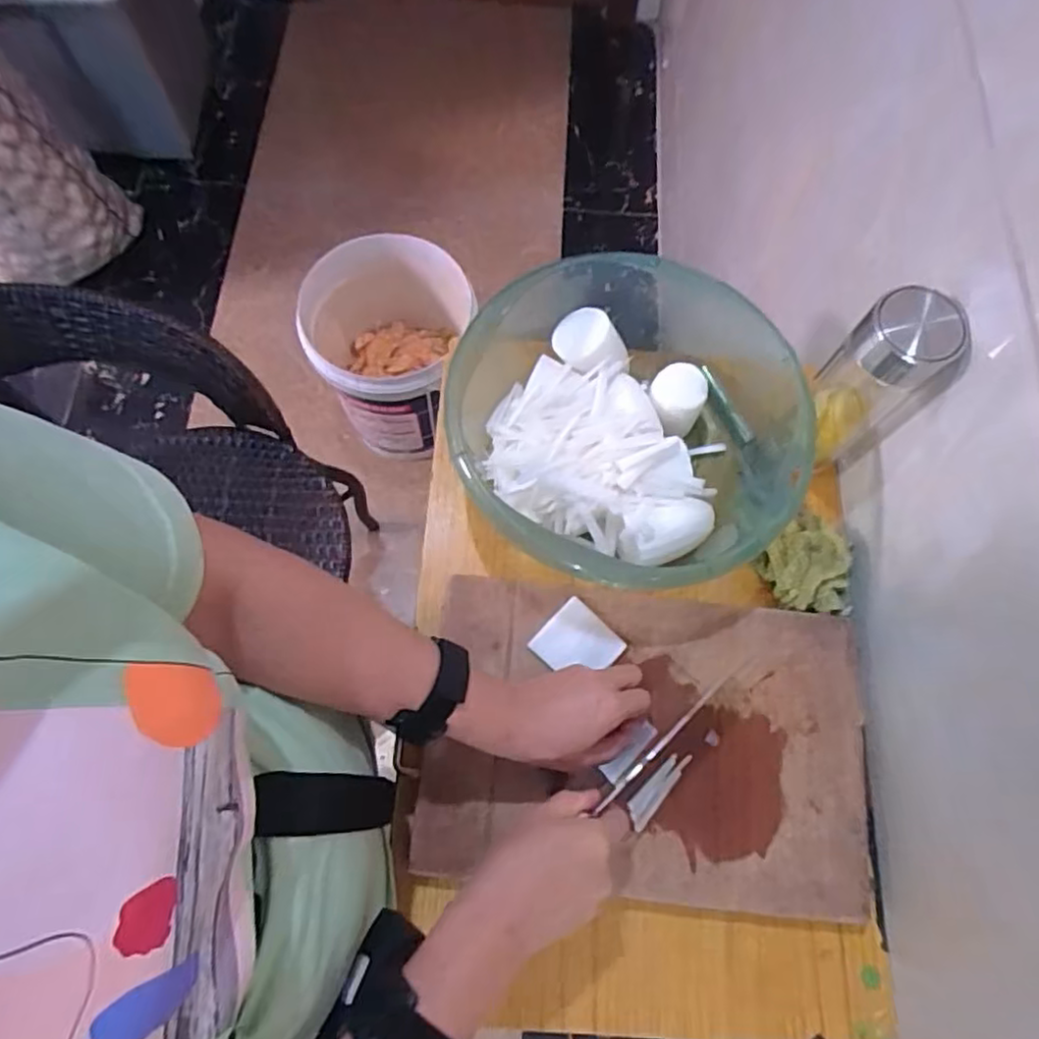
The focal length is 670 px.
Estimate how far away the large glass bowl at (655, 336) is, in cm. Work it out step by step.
Edges: (443, 420), (814, 420)
Actual span: about 34.0 cm
Apparent span = 814 - 443 = 371 px
Depth = focal length * actual span / apparent span = 670 * 34.0 / 371 = 61.4 cm
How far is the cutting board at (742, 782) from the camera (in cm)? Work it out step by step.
Edges: (424, 753), (867, 806)
Actual span: about 36.6 cm
Apparent span = sqrt((867 - 424)^2 + (806 - 753)^2) = 446 px
Depth = focal length * actual span / apparent span = 670 * 36.6 / 446 = 55.0 cm
